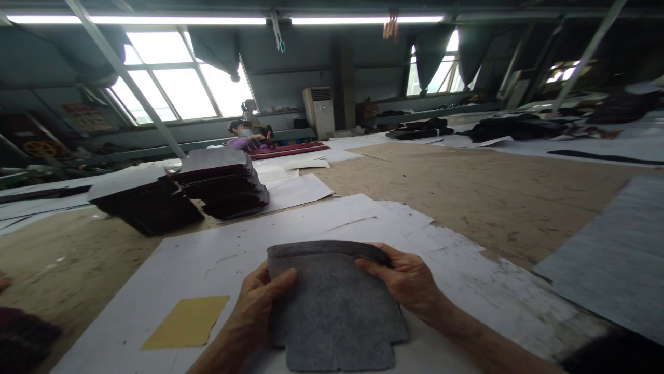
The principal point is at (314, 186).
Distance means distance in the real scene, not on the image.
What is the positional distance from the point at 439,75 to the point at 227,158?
691.7 cm

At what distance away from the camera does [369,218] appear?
1.370 ft

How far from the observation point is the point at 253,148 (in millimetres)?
1777

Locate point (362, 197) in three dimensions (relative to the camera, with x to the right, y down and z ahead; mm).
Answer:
(150, 44, 519)

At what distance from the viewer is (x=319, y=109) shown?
3.89 meters

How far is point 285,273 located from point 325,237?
17.1 cm

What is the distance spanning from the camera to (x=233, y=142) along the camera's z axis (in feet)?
4.81

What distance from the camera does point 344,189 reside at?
0.60 metres

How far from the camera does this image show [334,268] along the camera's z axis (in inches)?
9.00

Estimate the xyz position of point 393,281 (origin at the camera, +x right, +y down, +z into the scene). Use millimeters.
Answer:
(88, 139, 185)

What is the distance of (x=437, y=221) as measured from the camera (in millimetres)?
370

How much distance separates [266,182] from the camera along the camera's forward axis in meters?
0.77

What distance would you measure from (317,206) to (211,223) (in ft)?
1.09

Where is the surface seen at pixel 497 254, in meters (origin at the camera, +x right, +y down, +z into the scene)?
(0.304, 0.148, 0.276)

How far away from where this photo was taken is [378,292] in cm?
21.4

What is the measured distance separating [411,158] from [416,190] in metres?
0.41

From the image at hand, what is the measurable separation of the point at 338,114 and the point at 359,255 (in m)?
4.34
